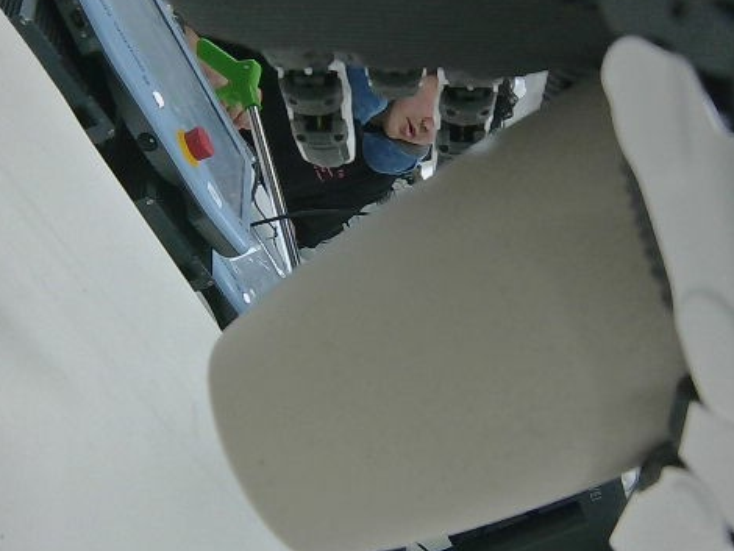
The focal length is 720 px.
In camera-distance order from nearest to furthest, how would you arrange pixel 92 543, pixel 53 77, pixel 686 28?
1. pixel 686 28
2. pixel 92 543
3. pixel 53 77

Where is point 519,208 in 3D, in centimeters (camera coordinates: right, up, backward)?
(2.3, 1.0, -10.8)

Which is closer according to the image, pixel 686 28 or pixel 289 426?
pixel 686 28

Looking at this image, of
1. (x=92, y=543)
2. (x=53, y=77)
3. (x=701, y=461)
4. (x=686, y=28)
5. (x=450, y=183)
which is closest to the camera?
(x=686, y=28)

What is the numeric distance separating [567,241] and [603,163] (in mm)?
13

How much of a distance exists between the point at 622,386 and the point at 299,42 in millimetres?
66

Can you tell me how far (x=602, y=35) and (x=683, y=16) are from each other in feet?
0.05

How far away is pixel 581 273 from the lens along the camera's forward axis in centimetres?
10.4

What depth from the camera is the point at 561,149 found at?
4.27 inches

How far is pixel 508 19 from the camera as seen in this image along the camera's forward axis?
8.1 cm

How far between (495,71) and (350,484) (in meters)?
0.07

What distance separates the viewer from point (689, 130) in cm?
7.1

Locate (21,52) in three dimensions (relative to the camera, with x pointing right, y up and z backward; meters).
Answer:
(-0.213, 0.138, -0.447)

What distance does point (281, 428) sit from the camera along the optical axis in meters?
0.12

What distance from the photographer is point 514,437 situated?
0.361ft

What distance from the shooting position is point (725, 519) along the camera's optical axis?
0.09 metres

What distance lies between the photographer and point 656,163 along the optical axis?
0.08m

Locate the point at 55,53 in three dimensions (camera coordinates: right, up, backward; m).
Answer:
(-0.232, 0.165, -0.540)

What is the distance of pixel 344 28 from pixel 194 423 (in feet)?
1.49

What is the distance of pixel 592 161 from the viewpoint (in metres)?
0.10

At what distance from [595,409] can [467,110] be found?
0.325 ft

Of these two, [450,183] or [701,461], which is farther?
[450,183]

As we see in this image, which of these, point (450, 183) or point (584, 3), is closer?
point (584, 3)
